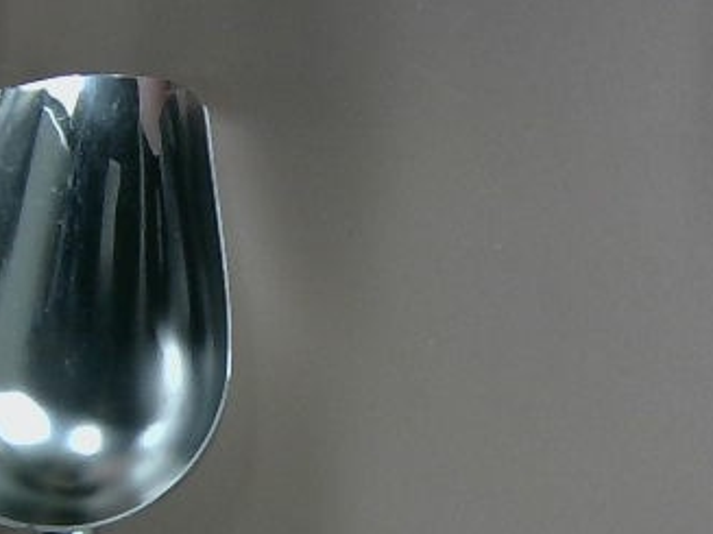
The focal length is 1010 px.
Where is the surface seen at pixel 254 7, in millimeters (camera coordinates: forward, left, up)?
(353, 34, 88)

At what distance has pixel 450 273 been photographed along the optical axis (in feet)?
1.132

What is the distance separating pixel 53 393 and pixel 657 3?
0.235 meters

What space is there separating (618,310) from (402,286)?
0.075 meters

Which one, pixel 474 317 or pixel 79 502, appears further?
pixel 474 317

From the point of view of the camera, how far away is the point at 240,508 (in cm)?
35.4

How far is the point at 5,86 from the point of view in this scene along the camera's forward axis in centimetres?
36.4

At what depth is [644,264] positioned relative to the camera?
1.103ft

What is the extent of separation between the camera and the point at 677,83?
0.335 meters

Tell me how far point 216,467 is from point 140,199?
0.312ft

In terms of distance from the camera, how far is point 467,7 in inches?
13.53

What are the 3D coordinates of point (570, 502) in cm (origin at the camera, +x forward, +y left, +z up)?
(34.0, -7.3, -8.1)

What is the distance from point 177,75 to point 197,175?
0.040m

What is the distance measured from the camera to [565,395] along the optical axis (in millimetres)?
340

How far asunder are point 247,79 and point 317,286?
7.5 cm

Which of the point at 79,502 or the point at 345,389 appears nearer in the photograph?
the point at 79,502

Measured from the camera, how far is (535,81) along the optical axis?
341 mm

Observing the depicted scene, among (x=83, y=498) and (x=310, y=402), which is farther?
(x=310, y=402)

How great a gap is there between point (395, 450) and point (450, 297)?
2.20 inches

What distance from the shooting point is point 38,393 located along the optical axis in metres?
0.328

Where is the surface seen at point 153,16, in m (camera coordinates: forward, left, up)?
(0.357, 0.068, 0.085)
